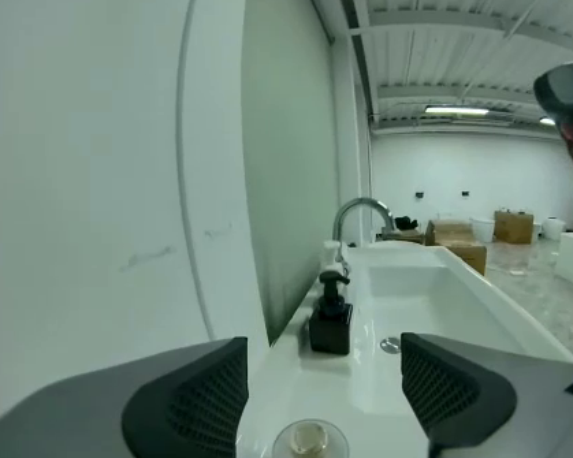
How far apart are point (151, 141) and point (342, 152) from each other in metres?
1.79

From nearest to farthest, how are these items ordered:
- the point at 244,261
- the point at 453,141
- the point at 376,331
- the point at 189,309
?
the point at 189,309 → the point at 244,261 → the point at 376,331 → the point at 453,141

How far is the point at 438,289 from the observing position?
1.984ft

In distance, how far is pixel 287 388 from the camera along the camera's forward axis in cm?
25.1

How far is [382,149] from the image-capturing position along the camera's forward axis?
178.83 inches

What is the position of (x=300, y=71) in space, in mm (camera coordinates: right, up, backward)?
(36, 792, -913)

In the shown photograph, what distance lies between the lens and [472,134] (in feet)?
11.52

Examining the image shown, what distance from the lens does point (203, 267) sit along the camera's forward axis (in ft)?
0.67

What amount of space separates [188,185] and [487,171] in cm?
608.5

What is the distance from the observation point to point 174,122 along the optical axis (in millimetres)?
174

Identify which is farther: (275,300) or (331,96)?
(331,96)

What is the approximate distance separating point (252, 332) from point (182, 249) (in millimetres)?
153

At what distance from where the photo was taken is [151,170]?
0.16 metres

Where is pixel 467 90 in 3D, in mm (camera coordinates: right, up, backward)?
(2947, 2510, -2345)

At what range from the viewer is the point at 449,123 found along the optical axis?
138.52 inches

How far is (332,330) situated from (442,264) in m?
0.63

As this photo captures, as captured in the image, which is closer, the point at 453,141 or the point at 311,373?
the point at 311,373
